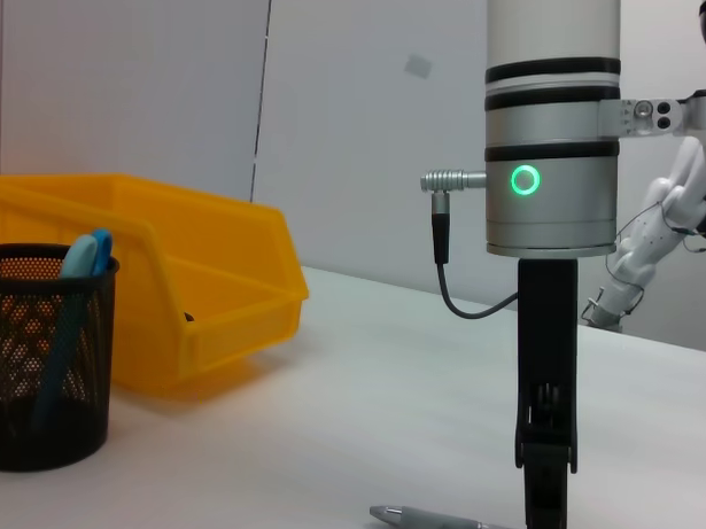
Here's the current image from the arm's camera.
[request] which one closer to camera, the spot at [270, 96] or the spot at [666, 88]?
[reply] the spot at [270, 96]
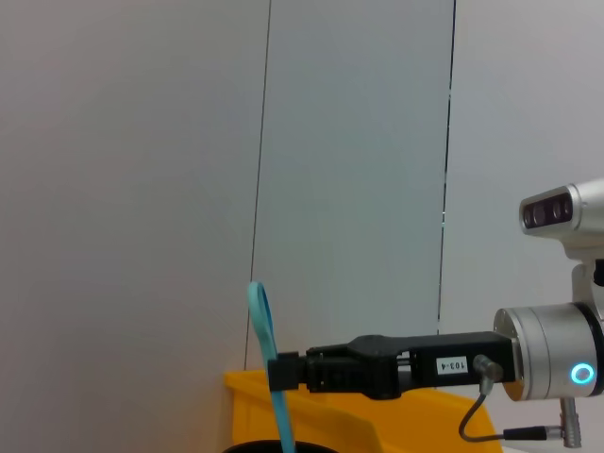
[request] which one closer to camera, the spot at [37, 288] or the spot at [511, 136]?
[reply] the spot at [37, 288]
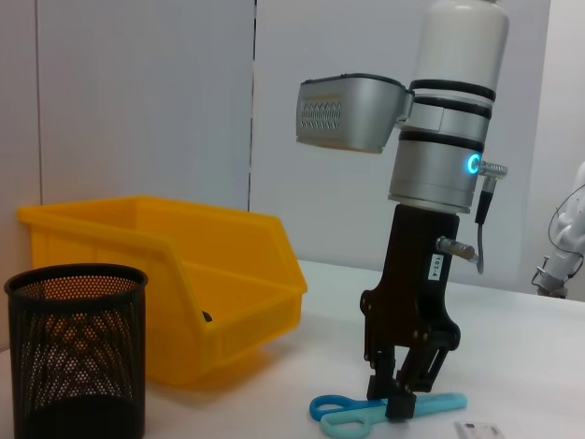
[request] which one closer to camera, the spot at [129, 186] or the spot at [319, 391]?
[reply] the spot at [319, 391]
